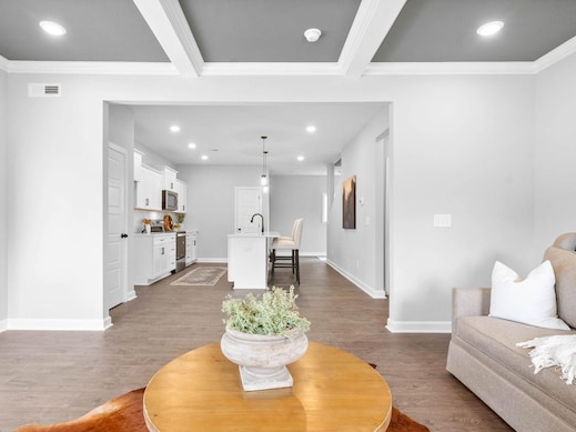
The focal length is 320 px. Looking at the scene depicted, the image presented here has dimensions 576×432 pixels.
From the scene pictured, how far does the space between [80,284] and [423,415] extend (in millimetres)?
3131

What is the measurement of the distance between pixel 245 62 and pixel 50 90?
76.8 inches

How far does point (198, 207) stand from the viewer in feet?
27.9

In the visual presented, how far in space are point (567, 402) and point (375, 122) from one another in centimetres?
385

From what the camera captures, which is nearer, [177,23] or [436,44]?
[177,23]

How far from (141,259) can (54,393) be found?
137 inches

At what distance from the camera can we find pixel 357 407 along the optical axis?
3.62 ft

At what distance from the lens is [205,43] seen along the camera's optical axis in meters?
2.83

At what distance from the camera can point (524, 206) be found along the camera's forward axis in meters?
3.30

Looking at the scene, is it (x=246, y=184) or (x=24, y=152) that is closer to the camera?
(x=24, y=152)

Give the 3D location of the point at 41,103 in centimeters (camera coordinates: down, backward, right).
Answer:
(-111, -312, -244)

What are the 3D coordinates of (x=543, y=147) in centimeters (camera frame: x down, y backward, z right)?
(-65, -321, 242)

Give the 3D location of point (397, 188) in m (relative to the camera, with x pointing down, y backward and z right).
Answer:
(-0.27, -3.26, 1.08)

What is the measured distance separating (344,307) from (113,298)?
2874mm

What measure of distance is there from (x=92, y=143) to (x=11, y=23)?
1.07 metres

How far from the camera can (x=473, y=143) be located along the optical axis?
3297mm

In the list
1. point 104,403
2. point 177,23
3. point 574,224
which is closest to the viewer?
point 104,403

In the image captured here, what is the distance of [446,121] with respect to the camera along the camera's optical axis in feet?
10.8

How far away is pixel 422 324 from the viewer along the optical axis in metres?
3.26

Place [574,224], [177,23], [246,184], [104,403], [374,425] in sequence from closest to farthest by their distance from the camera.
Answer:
[374,425], [104,403], [177,23], [574,224], [246,184]

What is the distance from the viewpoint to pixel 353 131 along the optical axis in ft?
17.9

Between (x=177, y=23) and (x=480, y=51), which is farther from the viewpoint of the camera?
(x=480, y=51)

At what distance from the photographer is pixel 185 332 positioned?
309 cm
